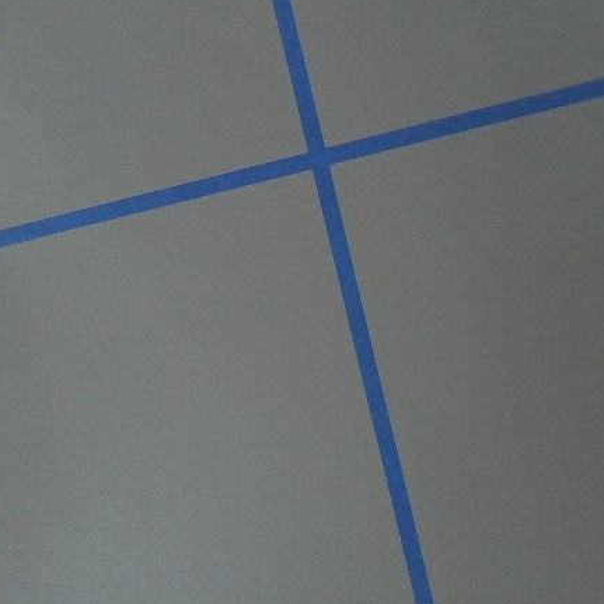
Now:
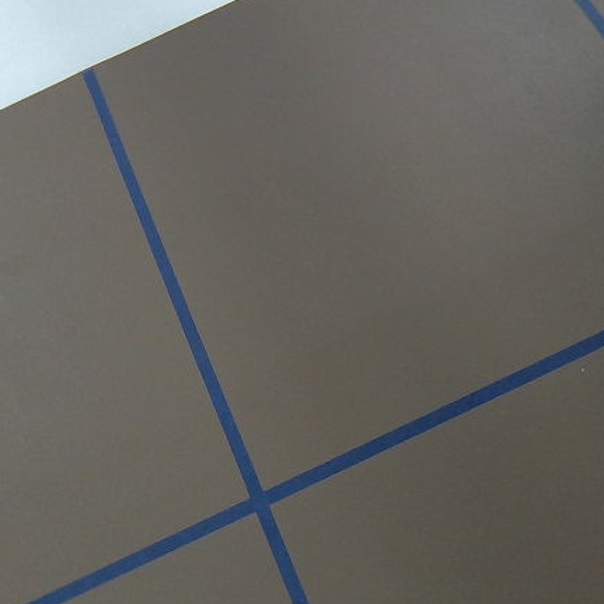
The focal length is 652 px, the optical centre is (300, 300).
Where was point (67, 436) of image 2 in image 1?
[89, 36]
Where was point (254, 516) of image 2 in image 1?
[309, 173]
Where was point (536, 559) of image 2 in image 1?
out of view
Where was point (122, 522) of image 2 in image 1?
[149, 152]
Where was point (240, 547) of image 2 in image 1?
[287, 206]
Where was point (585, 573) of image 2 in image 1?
out of view
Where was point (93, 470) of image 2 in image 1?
[118, 84]
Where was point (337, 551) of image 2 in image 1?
[399, 230]
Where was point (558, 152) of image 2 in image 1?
out of view
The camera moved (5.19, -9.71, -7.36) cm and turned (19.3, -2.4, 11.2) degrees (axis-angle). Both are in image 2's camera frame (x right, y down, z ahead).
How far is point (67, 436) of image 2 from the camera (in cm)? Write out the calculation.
In image 1: (89, 36)
Lens distortion: small
With the camera's turn undone = (89, 36) rotated by (-19.3, 2.4, -11.2) degrees = (108, 308)
Disparity in y = 308 - 436 = -128 px
Pixels from centre = 308 - 300 = 8 px
Depth = (focal length * move down - pixels from centre * move ahead) / disparity = (652 * (-9.71) - 8 * (-7.36)) / (-128) = (-6330.92 - (-58.88)) / (-128) = -6272.04 / (-128) = 49.0 cm
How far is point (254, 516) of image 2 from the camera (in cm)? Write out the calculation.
In image 1: (309, 173)
Lens distortion: small
With the camera's turn undone = (309, 173) rotated by (-19.3, 2.4, -11.2) degrees = (333, 391)
Disparity in y = 391 - 516 = -125 px
Pixels from centre = 391 - 300 = 91 px
Depth = (focal length * move down - pixels from centre * move ahead) / disparity = (652 * (-9.71) - 91 * (-7.36)) / (-125) = (-6330.92 - (-669.76)) / (-125) = -5661.16 / (-125) = 45.3 cm
